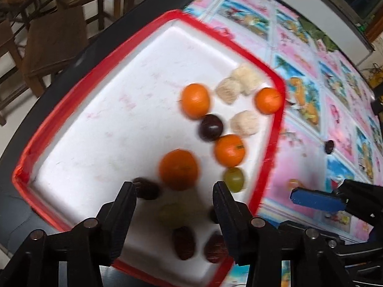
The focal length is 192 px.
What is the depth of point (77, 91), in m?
0.161
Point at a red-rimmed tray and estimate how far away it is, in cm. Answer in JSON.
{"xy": [28, 147], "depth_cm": 12.8}
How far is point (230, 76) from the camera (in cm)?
24.2
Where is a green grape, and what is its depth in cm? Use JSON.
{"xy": [173, 214], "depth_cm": 15.0}
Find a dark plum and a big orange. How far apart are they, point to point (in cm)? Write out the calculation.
Dark plum: pixel (211, 127), depth ~ 18.6 cm
Big orange: pixel (179, 169), depth ~ 15.4 cm
Offset across the image ~ 4.8 cm
Depth offset = 18.6 - 15.4 = 3.2 cm
Straight-line distance = sqrt(offset across the image**2 + depth offset**2) = sqrt(4.8**2 + 3.2**2) = 5.8 cm
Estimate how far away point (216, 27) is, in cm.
30.4
